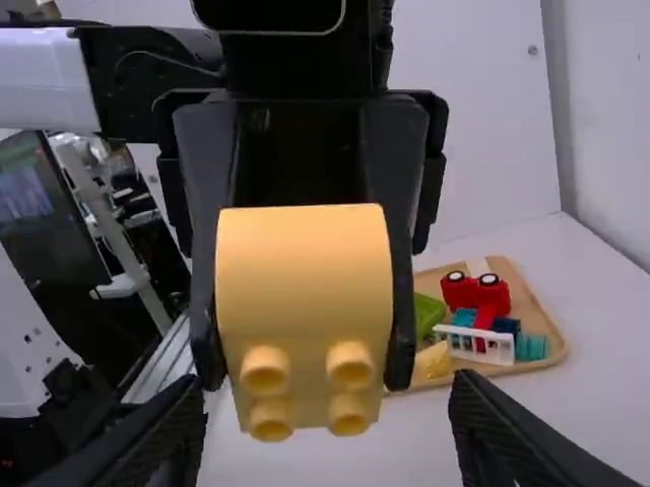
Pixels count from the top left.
Look at the green block located at (427, 314). Is the curved yellow brick located at (306, 268) closer to the camera than that, or farther?
Closer.
Is the width of the curved yellow brick located at (306, 268) smaller than 7.8 centimeters? True or false?
True.
Relative to the green block located at (427, 314), tell me if the curved yellow brick located at (306, 268) is right or left in the image.
Left.
